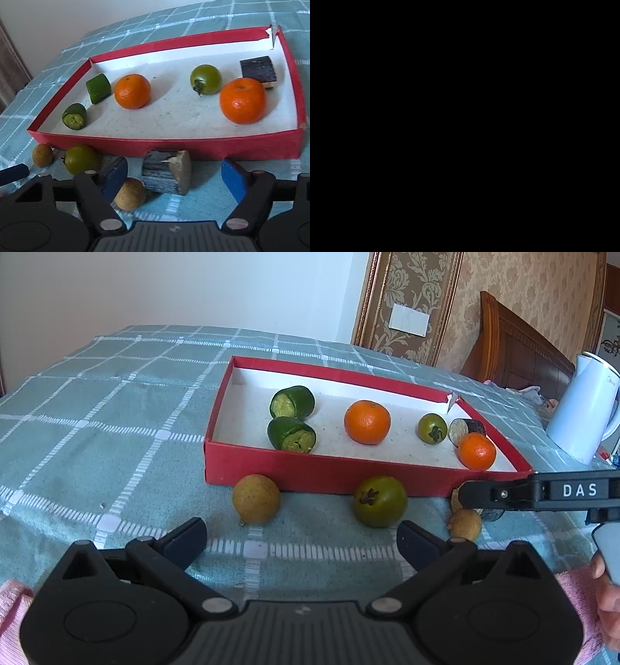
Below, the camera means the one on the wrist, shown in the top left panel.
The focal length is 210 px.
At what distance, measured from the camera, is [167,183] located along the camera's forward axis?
14.0 cm

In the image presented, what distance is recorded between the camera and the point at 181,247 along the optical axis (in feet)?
0.162

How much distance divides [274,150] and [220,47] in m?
0.187

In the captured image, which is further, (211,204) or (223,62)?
(223,62)

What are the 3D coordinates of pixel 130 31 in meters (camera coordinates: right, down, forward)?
(-0.068, -0.244, 0.516)

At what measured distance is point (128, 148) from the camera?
0.187 metres

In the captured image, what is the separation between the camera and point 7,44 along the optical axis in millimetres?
913

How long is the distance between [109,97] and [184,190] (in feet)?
0.628

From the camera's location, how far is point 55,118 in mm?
298

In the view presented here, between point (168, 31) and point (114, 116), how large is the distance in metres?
0.271

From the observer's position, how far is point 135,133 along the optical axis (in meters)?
0.226

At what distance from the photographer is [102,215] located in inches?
2.54

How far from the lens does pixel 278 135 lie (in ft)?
0.408

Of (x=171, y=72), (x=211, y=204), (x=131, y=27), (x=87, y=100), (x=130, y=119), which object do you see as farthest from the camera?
(x=131, y=27)

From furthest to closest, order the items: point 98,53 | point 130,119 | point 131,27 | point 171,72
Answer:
1. point 131,27
2. point 98,53
3. point 171,72
4. point 130,119

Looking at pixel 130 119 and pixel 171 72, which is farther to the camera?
pixel 171 72

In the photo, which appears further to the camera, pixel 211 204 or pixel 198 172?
pixel 198 172

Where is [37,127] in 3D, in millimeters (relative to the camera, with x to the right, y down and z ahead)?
(-165, 5, 269)

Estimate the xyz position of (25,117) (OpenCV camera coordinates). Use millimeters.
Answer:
(-267, -12, 381)

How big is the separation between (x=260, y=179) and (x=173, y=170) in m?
0.065

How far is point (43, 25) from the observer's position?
87.9 centimetres

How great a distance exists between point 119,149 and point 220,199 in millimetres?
99

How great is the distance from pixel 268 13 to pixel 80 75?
38.5cm
